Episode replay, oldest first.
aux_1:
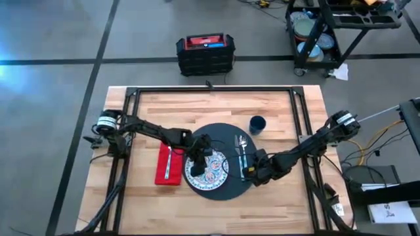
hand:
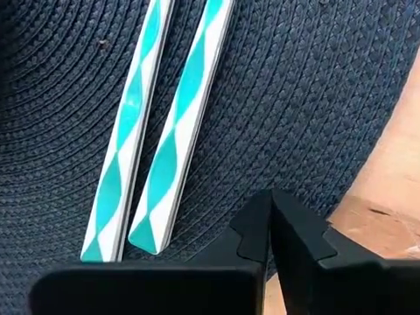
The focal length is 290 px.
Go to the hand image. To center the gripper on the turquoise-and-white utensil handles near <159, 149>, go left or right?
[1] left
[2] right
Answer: [1]
